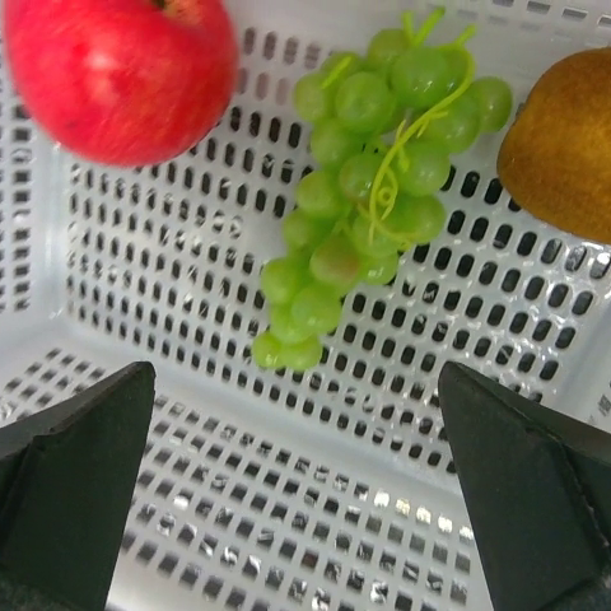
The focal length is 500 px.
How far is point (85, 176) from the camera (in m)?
0.253
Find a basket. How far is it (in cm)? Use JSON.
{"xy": [46, 267], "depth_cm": 27.3}
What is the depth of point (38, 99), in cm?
16.1
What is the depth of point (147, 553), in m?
0.199
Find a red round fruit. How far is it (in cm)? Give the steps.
Position in the image: (125, 79)
Opposite edges: (14, 82), (234, 82)
Apparent span = 234 - 14 = 220 px
True span ≈ 7.3 cm
Distance = focal length · true span / apparent span = 500 · 7.3 / 220 = 16.6 cm
